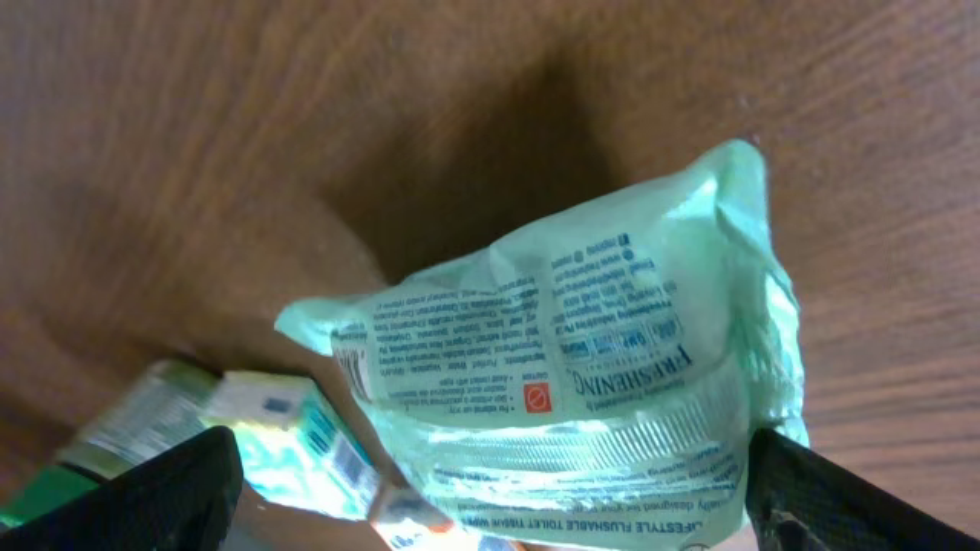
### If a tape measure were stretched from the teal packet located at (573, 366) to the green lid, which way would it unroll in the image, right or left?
left

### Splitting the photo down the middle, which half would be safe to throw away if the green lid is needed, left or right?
right

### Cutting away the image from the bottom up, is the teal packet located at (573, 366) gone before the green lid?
no

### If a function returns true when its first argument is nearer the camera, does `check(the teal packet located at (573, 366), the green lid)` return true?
yes

